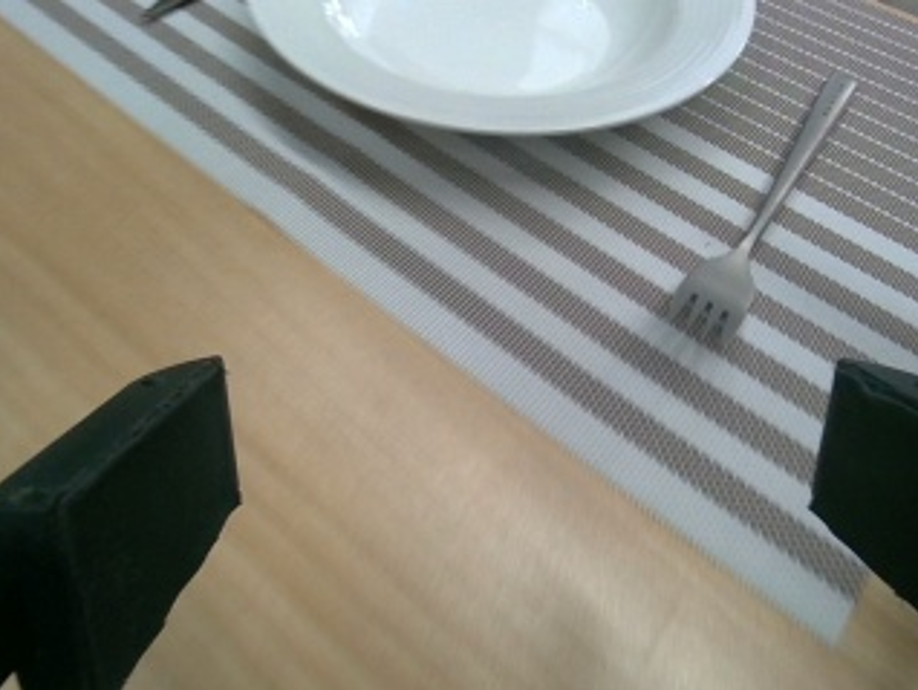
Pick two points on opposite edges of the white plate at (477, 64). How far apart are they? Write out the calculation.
Actual size ≈ 15.8 cm
Opposite edges: (295, 67), (728, 67)
Apparent size = 728 - 295 = 433 px
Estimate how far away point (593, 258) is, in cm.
22.8
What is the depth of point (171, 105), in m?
0.26
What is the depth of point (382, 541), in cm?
17.5
